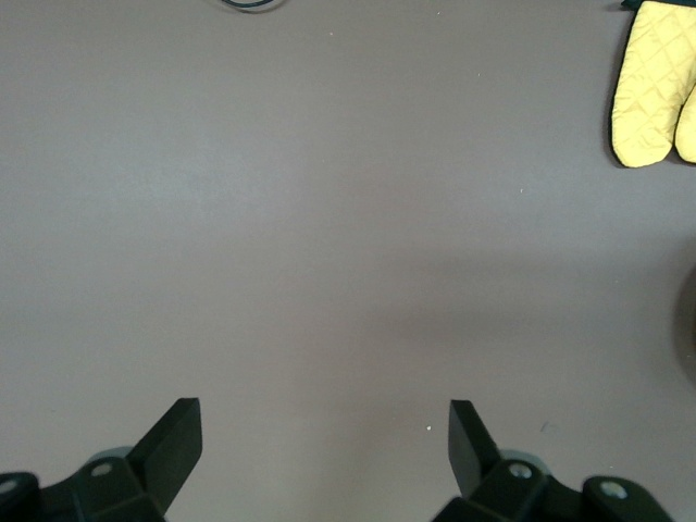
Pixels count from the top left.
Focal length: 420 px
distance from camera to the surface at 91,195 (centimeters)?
Roughly 60.2 cm from the viewpoint.
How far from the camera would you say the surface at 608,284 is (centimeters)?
Around 65.4 cm.
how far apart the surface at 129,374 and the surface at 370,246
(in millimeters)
Looks like 413 mm.
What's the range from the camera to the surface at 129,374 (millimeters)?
635 mm from the camera.
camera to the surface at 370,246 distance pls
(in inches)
Depth: 24.7 in.
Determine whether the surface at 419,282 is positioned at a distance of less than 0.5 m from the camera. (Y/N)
N
